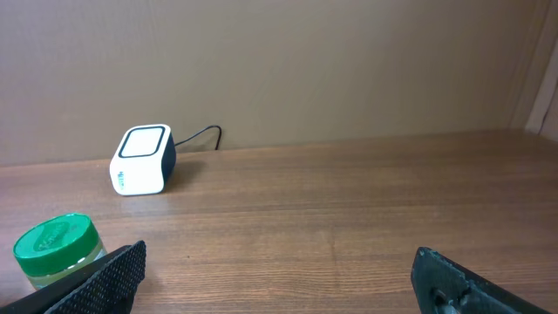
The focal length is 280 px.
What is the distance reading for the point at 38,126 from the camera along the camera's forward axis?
0.62 meters

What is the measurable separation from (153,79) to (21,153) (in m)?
0.38

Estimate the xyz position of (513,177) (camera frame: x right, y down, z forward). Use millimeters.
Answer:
(383, 35, 451)

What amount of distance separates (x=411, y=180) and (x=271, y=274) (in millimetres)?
291

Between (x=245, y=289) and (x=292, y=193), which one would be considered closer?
(x=245, y=289)

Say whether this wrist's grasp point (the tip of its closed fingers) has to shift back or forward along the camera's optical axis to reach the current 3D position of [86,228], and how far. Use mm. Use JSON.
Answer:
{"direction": "forward", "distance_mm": 184}

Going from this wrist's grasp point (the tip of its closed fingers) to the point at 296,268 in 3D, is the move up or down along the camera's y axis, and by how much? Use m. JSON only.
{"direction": "down", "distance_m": 0.093}

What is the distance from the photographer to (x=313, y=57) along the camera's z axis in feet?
1.82

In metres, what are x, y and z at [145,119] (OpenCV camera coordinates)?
(-0.286, -0.081, 0.614)

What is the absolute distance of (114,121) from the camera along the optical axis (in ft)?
2.02

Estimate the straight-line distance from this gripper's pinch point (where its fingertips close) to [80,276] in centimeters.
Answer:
5.5

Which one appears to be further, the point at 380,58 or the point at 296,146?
the point at 296,146

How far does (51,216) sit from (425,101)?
727mm

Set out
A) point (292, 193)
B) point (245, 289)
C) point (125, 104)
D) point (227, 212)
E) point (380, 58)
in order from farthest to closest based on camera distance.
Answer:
point (125, 104)
point (380, 58)
point (292, 193)
point (227, 212)
point (245, 289)

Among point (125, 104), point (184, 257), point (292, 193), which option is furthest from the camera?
point (125, 104)

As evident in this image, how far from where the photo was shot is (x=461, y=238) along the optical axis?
34.2cm

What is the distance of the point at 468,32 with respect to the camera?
0.54 m

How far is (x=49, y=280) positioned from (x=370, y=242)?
338mm

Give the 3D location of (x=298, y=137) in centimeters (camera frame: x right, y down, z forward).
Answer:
(5.0, -4.2, 63.3)

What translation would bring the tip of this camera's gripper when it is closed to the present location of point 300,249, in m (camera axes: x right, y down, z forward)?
(0.030, 0.080, 0.252)

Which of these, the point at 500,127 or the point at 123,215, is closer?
the point at 123,215

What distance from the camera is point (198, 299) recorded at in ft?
0.96

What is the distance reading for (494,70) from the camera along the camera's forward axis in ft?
1.86

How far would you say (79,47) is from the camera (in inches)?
21.56

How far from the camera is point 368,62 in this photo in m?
0.56

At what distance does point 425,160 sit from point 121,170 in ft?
1.77

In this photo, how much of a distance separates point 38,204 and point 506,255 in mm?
699
